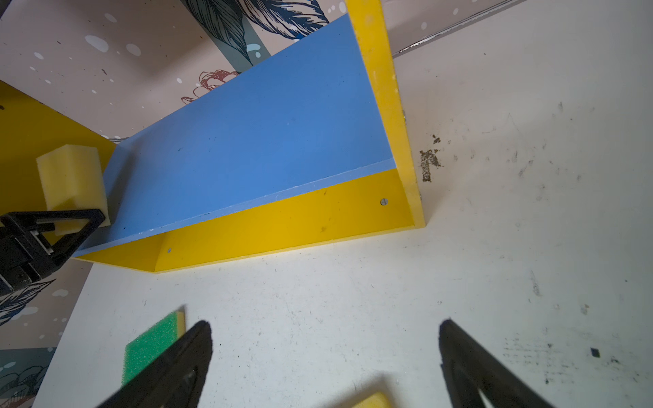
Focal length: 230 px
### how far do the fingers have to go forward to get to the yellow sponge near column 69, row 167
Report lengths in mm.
Estimated 211 mm.

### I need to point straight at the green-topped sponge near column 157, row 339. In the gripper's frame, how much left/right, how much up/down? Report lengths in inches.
You'd move 10.3 in to the left and 10.1 in down.

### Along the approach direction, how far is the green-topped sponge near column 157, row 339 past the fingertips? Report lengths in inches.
Estimated 6.7 in.

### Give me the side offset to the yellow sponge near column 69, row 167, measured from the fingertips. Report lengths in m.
Around 0.313 m to the left.

